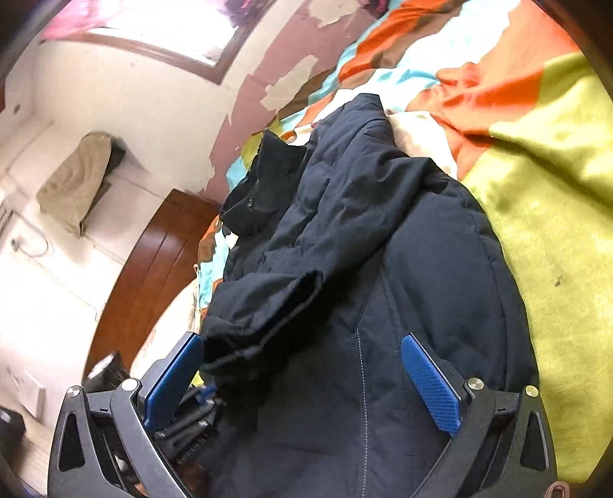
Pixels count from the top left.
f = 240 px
Q: How much extra depth does point (x=309, y=336) have over point (x=493, y=252) in cm? Digits only.
A: 10.7
Q: I want the one farther from the camera, point (x=288, y=196) or point (x=164, y=171).
A: point (x=164, y=171)
Q: ok so point (x=402, y=178) and point (x=366, y=153), which one is further away from the camera in this shot
A: point (x=366, y=153)
Q: what depth is point (x=379, y=105) at
Give it in cm. Digits only.
A: 26.8
Q: Length of the straight line joining point (x=379, y=105) and point (x=164, y=171) in cm? Digits only.
A: 169.0
Q: Quick check: how far is point (x=493, y=252) from point (x=366, y=153) in cm? Digits only.
A: 16.7
